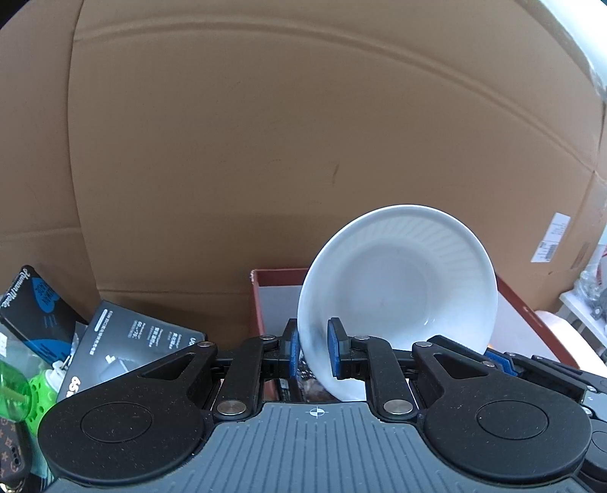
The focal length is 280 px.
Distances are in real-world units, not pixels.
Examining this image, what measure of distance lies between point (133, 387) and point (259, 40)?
195 millimetres

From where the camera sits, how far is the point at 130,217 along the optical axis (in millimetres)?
184

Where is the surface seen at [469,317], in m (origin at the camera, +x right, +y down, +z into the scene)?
(0.092, 0.036, 0.147)

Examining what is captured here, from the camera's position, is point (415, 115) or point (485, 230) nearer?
point (415, 115)

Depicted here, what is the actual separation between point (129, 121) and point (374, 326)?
8.26 inches

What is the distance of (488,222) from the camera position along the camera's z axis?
27.7cm

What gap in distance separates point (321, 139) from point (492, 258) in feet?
0.891

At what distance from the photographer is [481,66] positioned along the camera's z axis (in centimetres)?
17.7

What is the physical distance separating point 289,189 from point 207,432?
179 mm

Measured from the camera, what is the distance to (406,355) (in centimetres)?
9.5

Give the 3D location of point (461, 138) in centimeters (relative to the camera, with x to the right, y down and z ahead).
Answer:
(13.2, -10.6, 21.2)

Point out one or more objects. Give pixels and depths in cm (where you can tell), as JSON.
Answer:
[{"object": "white ribbed bowl", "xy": [402, 280], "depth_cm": 15.5}, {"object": "dark phone case", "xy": [11, 450]}, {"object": "black product box", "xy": [125, 349], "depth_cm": 16.8}, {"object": "large cardboard wall", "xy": [304, 132], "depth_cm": 18.5}]

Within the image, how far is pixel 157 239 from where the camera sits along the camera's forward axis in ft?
0.655

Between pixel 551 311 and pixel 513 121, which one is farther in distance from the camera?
pixel 551 311

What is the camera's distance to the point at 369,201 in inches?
8.95

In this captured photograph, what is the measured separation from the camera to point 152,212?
18.7 centimetres

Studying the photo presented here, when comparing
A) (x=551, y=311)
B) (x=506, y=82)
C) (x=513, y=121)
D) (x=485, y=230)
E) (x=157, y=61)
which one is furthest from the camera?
(x=551, y=311)

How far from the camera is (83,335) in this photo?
15.8 centimetres
